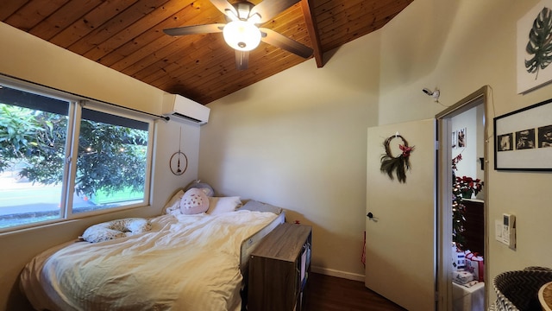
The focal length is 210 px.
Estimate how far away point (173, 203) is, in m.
2.968
